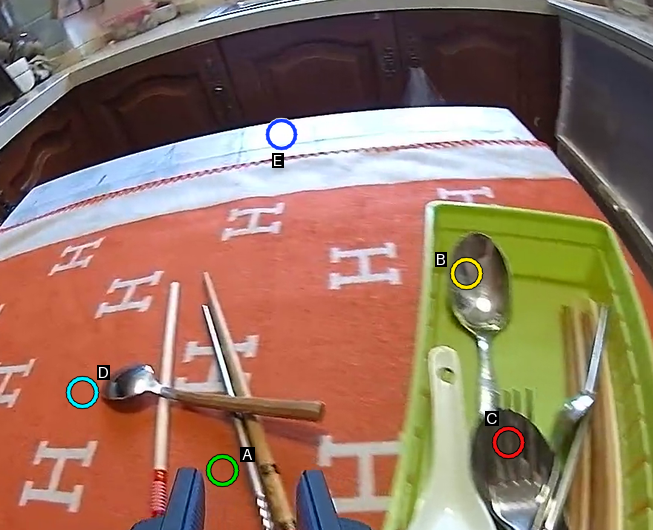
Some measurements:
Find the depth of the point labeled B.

The distance from the camera to the point labeled B is 9.9 in.

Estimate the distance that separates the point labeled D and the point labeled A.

The point labeled D and the point labeled A sit about 4.7 in from each other.

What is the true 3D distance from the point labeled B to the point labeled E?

Between the point labeled B and the point labeled E, the distance is 13.0 in.

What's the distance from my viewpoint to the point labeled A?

In camera coordinates, the point labeled A has a depth of 7.9 in.

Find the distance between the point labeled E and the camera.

From the look of it, the point labeled E is 20.3 in from the camera.

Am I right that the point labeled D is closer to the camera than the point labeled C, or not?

no

